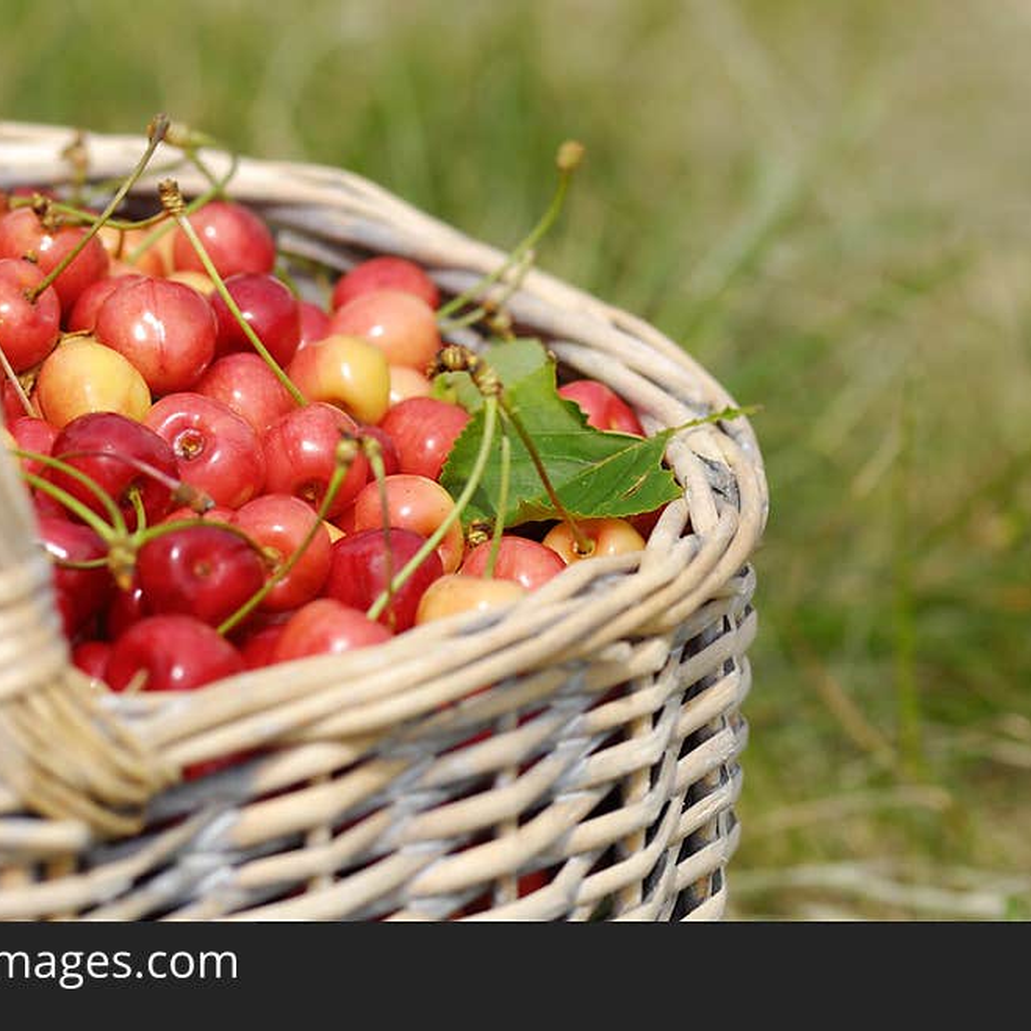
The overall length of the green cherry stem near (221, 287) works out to 4.5 cm.
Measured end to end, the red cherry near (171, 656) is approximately 1.9 cm.
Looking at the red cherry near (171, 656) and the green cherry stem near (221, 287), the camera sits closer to the red cherry.
